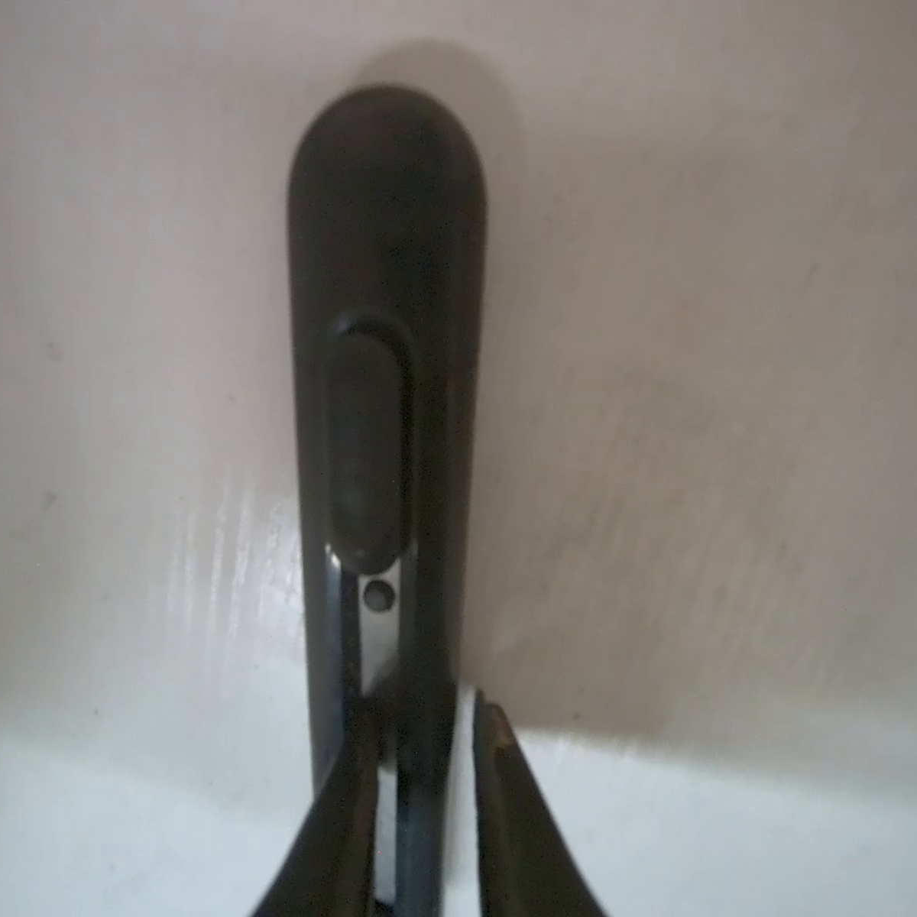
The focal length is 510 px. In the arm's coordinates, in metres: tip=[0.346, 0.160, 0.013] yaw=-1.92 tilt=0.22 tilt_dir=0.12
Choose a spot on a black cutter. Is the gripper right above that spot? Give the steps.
Black cutter: pixel (388, 205)
Where the gripper would land: (412, 747)
Gap right in the picture ≈ -0.002 m
Gap up in the picture ≈ 0.085 m
Picture right, in the arm's axes = (cos(yaw), sin(yaw)) = (cos(-1.92), sin(-1.92)) = (-0.342, -0.940)
Picture up, in the arm's axes = (-sin(yaw), cos(yaw)) = (0.940, -0.342)
Move = gap right × picture right + gap up × picture up = -0.002 × (-0.342, -0.940) + 0.085 × (0.940, -0.342) = (0.081, -0.027) m
Target = tip + move = (0.346, 0.160) + (0.081, -0.027) = (0.427, 0.133) m
Distance to move = √(0.081² + (-0.027)²) = 0.085 m
Lined up (within 0.02 m)? 0.085 ≥ 0.02, so no
